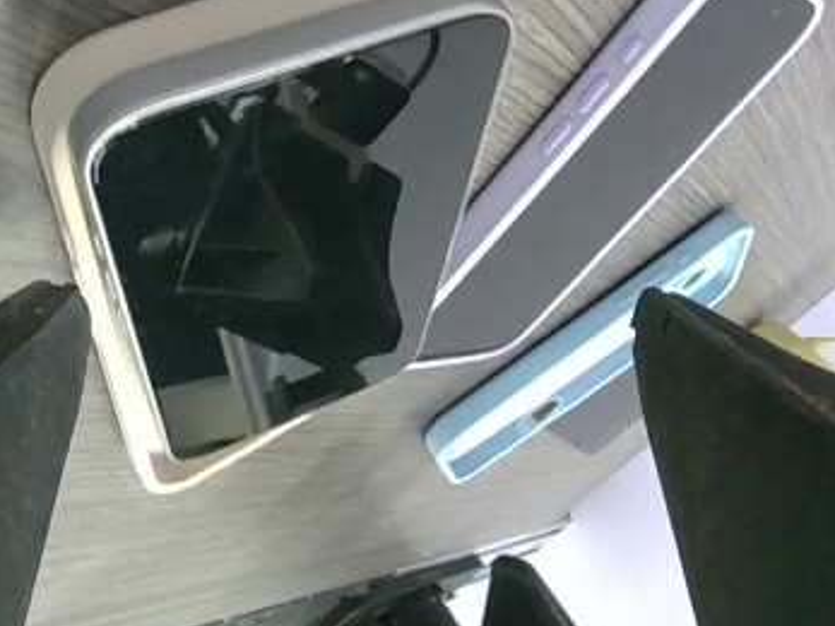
Prompt: In the direction the fingers point, how far is the phone at pixel (727, 15) ahead of the jaws? A rough figure will do. Tell me briefly.
Response: Looks like 10 cm.

Prompt: Can you confirm the light blue case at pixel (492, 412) lies to the right of the end effector? (Y/N)
Response: Y.

Prompt: Would moving the gripper 22 cm in its pointing direction leave it still before the light blue case? (Y/N)
Response: N.

Prompt: Is the phone at pixel (727, 15) on the left or right of the gripper as seen in the photo? Tell me briefly.
Response: Confirmed: right.

